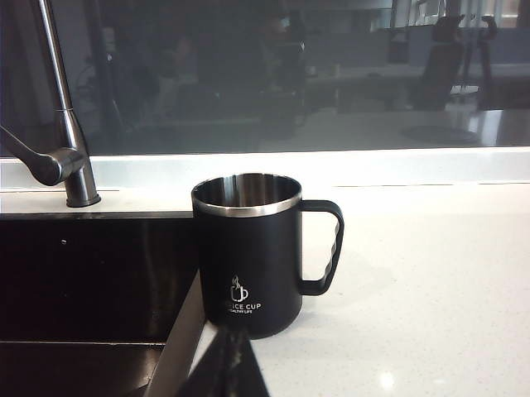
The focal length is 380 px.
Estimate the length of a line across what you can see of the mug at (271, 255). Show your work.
Actual size: about 12.6 cm
Edges: (263, 174), (280, 330)
Size in pixels = sqrt((280 - 263)^2 + (330 - 174)^2) = 157 px
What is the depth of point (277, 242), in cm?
26.5
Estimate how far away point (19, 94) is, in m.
0.602
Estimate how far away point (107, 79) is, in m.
0.593
